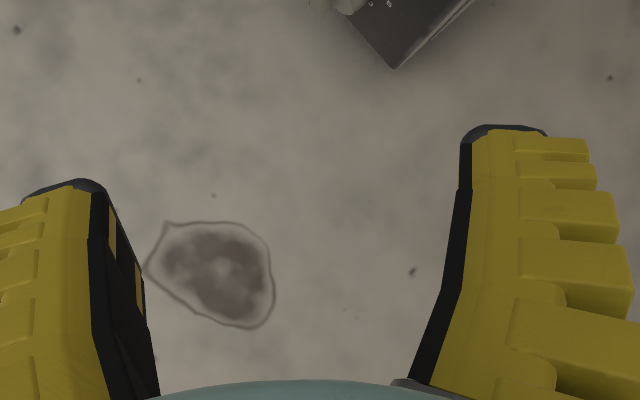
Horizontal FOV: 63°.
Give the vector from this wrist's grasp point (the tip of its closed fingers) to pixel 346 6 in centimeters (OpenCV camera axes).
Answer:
(2.1, -11.2, 16.6)

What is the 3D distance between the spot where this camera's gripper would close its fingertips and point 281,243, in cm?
26.6

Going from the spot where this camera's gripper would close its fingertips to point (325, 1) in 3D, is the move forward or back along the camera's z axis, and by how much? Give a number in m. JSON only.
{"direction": "forward", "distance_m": 0.165}

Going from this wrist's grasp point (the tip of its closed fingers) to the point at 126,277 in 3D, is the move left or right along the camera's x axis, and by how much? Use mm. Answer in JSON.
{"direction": "left", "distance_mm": 34}

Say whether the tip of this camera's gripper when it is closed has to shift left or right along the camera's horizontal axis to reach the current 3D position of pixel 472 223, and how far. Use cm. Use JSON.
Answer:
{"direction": "right", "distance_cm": 3.3}

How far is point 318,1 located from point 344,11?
19 mm

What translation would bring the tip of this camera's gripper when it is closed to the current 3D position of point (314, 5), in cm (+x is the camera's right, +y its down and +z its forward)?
(0.4, -11.4, 17.1)

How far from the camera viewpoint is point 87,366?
73 millimetres

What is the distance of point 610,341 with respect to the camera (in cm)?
6.4

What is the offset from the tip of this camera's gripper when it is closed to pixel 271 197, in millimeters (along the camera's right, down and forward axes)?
(-29, -8, 263)

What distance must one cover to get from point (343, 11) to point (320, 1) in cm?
2.0

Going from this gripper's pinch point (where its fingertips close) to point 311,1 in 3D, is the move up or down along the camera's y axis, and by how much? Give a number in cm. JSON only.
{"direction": "up", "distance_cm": 11.6}

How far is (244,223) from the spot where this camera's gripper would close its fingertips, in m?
0.266

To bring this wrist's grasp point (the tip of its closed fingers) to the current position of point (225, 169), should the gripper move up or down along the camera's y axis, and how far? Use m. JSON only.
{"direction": "up", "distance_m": 0.028}

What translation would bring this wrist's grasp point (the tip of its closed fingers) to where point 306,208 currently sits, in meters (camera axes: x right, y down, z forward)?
(-0.003, 0.000, 0.265)

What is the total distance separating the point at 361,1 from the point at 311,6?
31 mm

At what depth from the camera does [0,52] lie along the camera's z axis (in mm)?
365

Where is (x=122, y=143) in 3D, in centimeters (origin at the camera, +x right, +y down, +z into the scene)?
(-14.1, -4.0, 37.2)

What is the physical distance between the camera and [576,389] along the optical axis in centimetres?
6.4

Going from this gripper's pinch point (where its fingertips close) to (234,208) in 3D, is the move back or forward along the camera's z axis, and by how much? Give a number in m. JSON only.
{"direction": "forward", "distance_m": 0.261}
